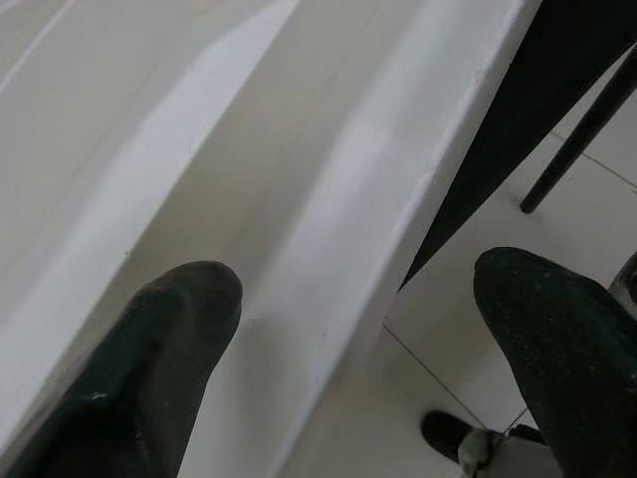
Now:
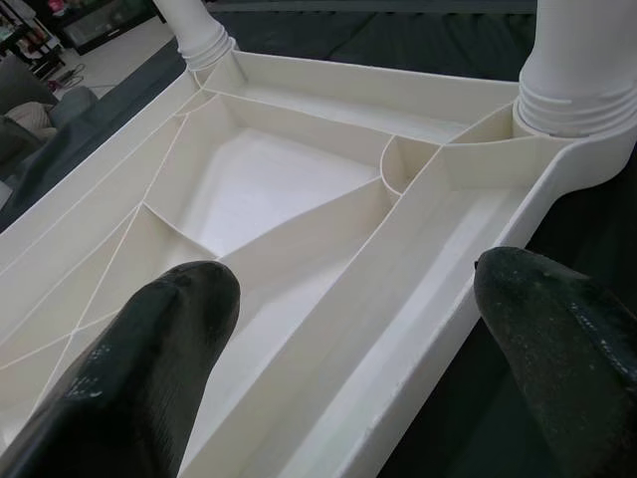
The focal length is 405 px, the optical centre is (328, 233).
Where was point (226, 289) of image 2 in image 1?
on the gripper
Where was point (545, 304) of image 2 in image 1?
on the gripper
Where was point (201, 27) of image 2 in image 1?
out of view
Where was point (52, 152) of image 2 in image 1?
out of view
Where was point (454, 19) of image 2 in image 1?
out of view
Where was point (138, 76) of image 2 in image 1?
out of view
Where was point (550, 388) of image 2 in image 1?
on the gripper
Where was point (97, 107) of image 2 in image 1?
out of view
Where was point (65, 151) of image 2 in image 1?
out of view
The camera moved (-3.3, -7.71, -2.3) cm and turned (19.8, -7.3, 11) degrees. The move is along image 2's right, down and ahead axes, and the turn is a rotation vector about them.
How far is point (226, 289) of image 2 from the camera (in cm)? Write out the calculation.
Match in image 1: it moves with the camera, so can't triangulate
Depth ~ 9.5 cm
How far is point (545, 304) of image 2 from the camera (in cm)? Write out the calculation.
Match in image 1: it moves with the camera, so can't triangulate
Depth ~ 7.2 cm
